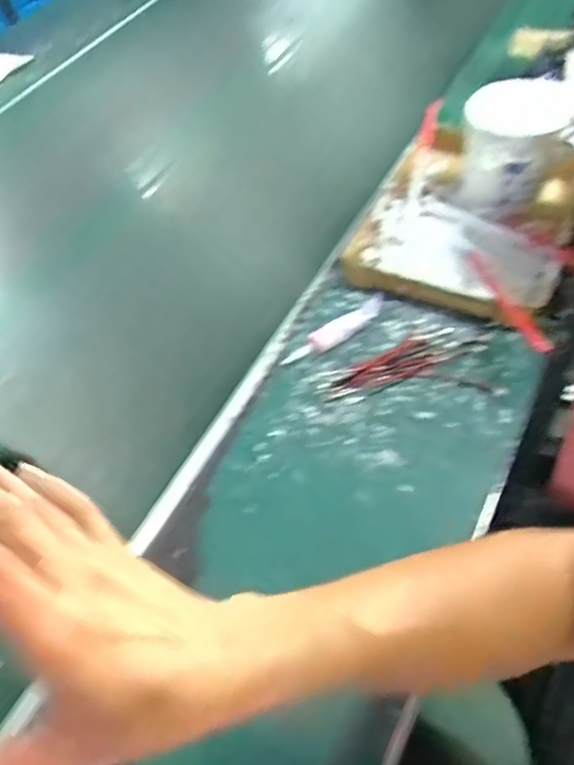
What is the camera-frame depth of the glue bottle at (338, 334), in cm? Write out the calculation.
Edge pixels: (279, 366), (383, 304)
Real size across the view ~ 13.8 cm
Size in pixels = sqrt((383 - 279)**2 + (366 - 304)**2) = 121 px
Focal length ~ 580 px
Depth = focal length * real size / size in pixels = 580 * 13.8 / 121 = 66.1 cm
